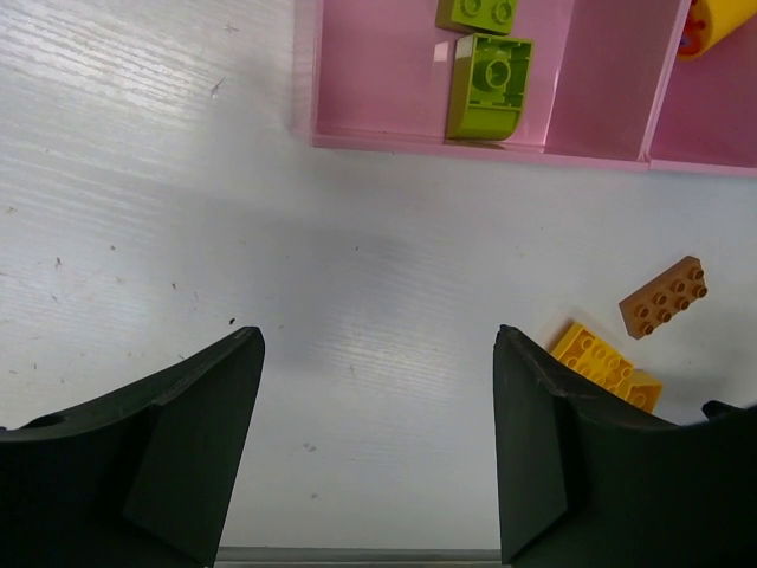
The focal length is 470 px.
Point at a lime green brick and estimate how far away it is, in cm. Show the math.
Location: (492, 64)
Edge pixels: (452, 84), (526, 93)
Span in the image = √((526 − 452)² + (93 − 84)²) = 75 px
Actual span ≈ 3.6 cm
Distance from the camera = focal length × actual span / span in the image = 470 × 3.6 / 75 = 22.6 cm
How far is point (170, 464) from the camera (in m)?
0.093
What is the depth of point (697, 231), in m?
0.324
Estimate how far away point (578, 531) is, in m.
0.069
